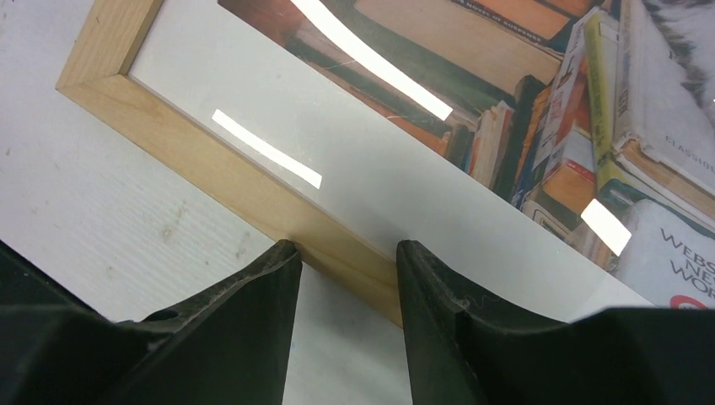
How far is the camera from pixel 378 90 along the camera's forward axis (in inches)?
5.87

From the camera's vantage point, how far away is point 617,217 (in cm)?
14.5

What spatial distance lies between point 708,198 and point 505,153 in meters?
0.079

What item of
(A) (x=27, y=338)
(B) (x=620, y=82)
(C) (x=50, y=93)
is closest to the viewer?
(A) (x=27, y=338)

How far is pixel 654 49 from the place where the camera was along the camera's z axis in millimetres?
135

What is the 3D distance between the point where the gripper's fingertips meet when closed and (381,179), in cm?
3.2

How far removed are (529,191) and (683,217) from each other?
6.0cm

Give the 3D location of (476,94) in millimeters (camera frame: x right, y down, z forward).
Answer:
(48, -42, 145)

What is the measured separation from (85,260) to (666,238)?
0.857 feet

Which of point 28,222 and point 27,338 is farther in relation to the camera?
point 28,222

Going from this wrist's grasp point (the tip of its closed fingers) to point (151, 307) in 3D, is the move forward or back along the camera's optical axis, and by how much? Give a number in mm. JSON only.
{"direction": "forward", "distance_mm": 30}

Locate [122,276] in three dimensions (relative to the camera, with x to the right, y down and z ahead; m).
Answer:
(-0.115, 0.037, 0.179)

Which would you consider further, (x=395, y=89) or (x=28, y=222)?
(x=28, y=222)

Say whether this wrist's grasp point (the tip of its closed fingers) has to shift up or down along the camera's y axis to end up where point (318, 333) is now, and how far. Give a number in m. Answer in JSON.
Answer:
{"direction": "down", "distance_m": 0.043}

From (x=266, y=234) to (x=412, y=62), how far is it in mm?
96

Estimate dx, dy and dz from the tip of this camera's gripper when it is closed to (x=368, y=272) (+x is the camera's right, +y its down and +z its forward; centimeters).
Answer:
(0.9, 1.3, 1.2)

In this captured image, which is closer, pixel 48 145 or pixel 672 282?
pixel 672 282

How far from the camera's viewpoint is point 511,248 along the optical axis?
0.499ft

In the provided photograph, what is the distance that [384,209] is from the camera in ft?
0.512

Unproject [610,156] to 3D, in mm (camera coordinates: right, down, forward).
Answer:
(100, -18, 142)

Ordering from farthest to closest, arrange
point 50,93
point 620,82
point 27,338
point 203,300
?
point 50,93 > point 620,82 > point 203,300 > point 27,338

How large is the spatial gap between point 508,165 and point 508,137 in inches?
0.44

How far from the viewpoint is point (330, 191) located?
158 millimetres

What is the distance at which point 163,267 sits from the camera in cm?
17.6

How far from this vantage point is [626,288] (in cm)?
14.9

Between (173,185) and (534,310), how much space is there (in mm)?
170

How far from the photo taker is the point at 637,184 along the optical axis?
5.61 inches
